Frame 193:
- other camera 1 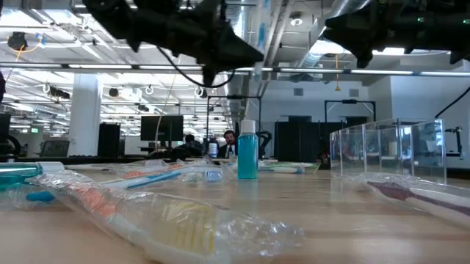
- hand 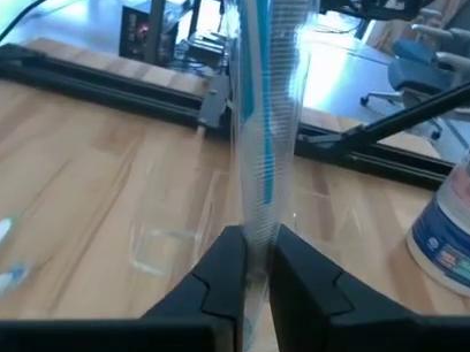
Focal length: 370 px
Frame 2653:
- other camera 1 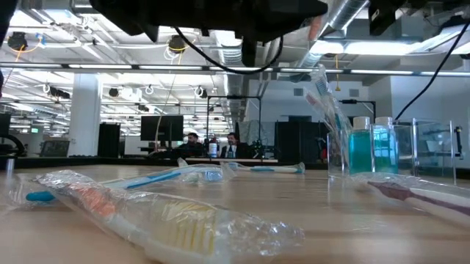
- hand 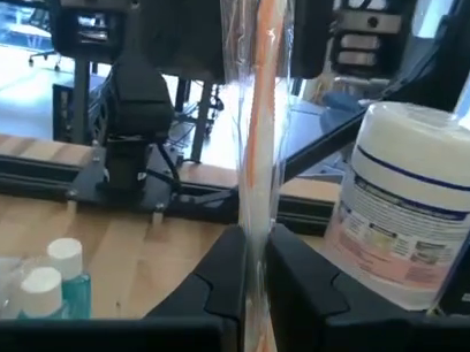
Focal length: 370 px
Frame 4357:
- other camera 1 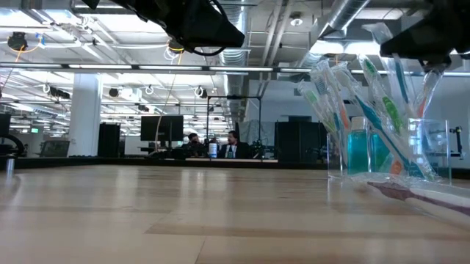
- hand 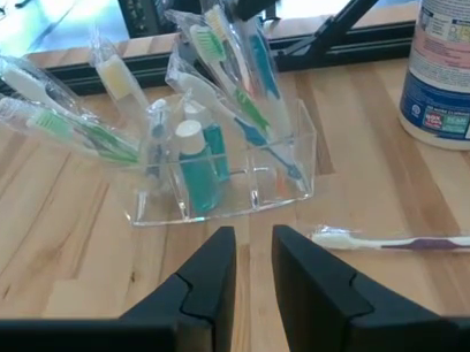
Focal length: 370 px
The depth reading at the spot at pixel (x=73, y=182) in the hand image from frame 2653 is 0.474 m.
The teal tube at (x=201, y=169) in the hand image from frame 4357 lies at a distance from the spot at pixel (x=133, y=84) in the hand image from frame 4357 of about 0.110 m.
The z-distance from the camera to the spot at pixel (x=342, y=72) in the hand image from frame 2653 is 0.205 m.
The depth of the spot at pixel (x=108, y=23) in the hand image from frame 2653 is 0.184 m.
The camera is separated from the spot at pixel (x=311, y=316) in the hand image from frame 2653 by 0.064 m.
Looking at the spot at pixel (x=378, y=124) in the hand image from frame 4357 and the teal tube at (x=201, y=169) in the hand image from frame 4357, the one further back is the spot at pixel (x=378, y=124) in the hand image from frame 4357.
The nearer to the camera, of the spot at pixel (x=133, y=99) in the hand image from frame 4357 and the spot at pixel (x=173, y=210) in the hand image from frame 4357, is the spot at pixel (x=133, y=99) in the hand image from frame 4357.
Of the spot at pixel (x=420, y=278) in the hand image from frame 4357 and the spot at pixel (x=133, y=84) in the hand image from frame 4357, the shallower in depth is the spot at pixel (x=133, y=84) in the hand image from frame 4357.
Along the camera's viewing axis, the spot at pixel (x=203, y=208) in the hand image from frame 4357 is 0.359 m out.
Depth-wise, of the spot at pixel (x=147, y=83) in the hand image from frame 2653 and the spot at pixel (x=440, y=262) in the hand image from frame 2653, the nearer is the spot at pixel (x=440, y=262) in the hand image from frame 2653.
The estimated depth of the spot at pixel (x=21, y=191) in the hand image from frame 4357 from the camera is 0.425 m.
